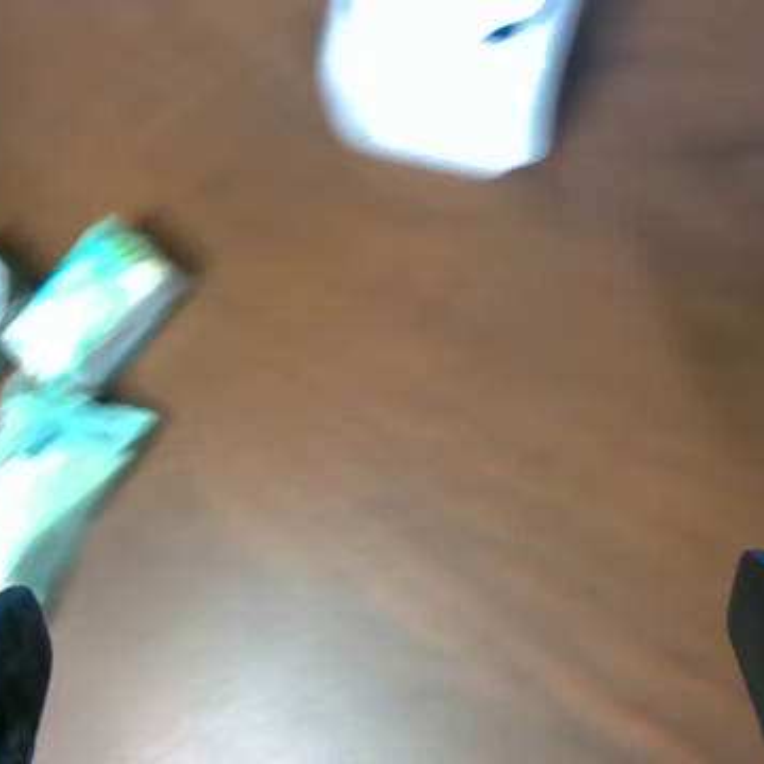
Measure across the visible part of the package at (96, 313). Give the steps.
Real size ≈ 5.2 cm
Edge pixels: (51, 276), (136, 347)
Size in pixels = √((136 − 51)² + (347 − 276)²) = 111 px
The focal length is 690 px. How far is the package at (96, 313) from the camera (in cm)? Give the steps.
Depth = focal length × real size / size in pixels = 690 × 5.2 / 111 = 32.3 cm
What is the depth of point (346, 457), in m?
0.318
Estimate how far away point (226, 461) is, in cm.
33.3
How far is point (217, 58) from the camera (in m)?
0.370
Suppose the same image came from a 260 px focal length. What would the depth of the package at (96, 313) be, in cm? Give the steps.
Depth = focal length × real size / size in pixels = 260 × 5.2 / 111 = 12.2 cm
